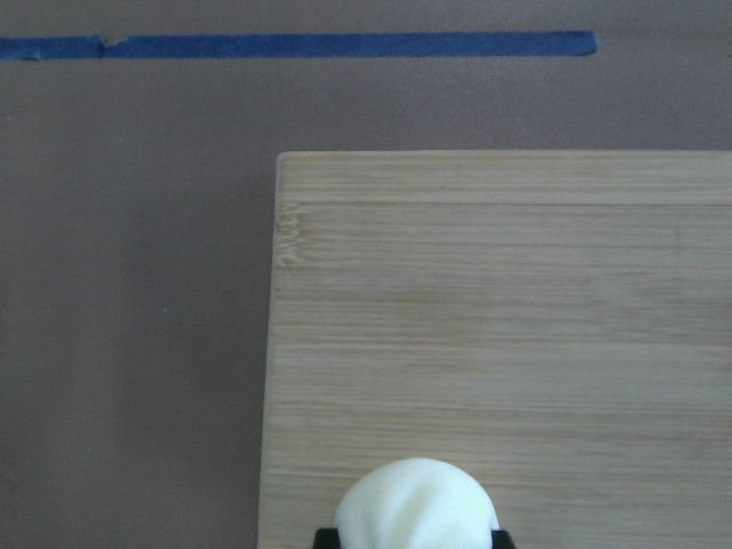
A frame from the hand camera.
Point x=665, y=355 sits 0.170 meters from the camera.
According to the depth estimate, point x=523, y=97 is 0.203 meters from the camera.
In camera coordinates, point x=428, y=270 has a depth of 0.179 meters.
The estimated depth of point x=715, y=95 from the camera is 0.199 meters.
